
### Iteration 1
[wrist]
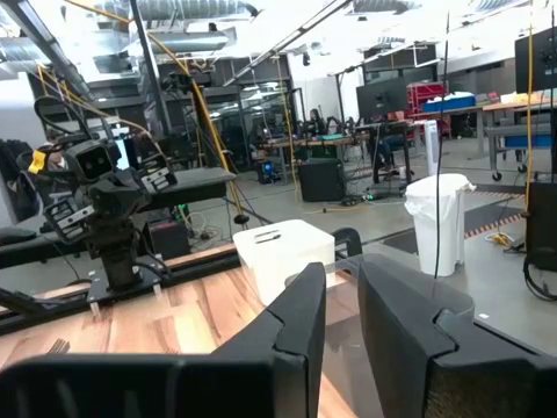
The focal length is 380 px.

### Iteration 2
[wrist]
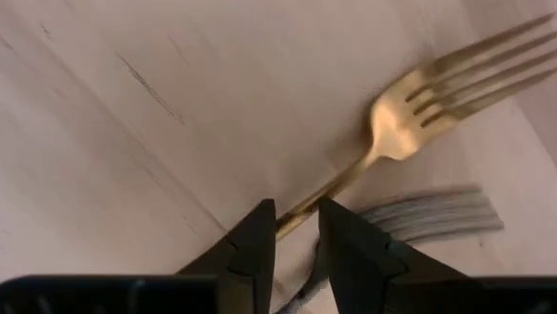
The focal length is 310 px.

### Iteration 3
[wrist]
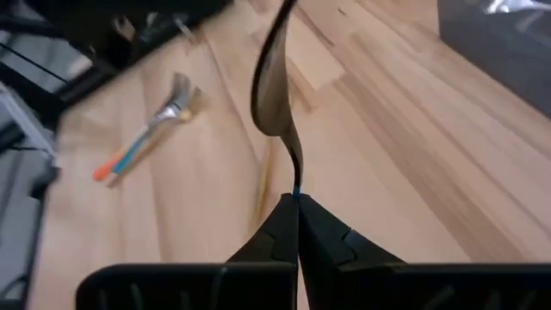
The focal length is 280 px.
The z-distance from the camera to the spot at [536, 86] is 0.212 meters.
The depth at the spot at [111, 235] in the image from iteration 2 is 0.108 meters.
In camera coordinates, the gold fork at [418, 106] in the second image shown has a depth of 0.110 meters.
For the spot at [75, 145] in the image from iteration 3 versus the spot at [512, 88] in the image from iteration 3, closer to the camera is the spot at [512, 88] in the image from iteration 3.
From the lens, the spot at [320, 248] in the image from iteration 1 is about 0.586 meters away.
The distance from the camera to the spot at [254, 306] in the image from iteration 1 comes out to 0.599 meters.
